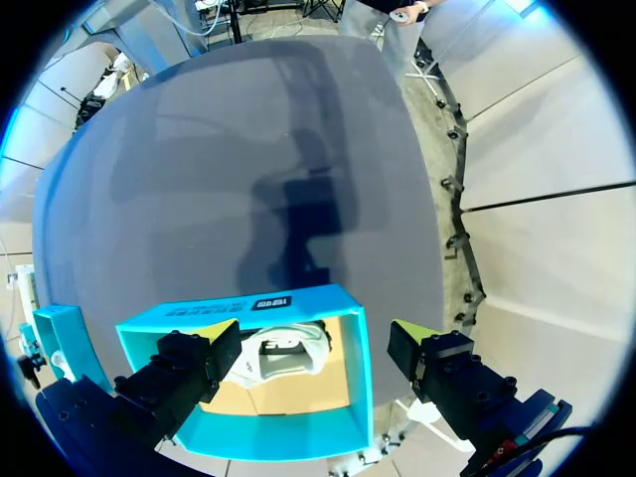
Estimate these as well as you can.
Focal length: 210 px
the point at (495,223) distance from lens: 84.2 cm
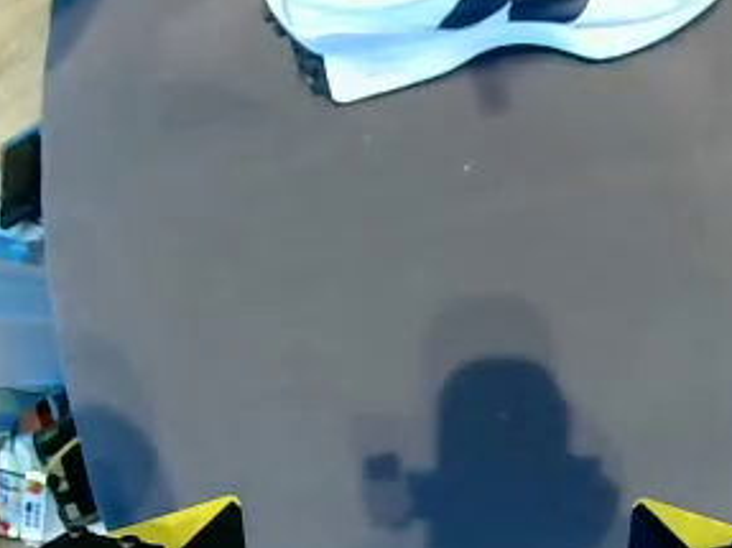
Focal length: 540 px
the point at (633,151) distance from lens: 27.0 cm
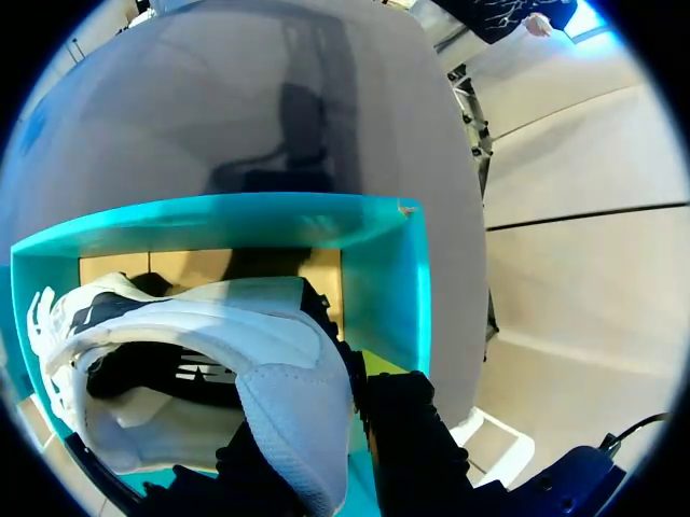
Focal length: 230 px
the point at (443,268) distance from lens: 28.1 cm
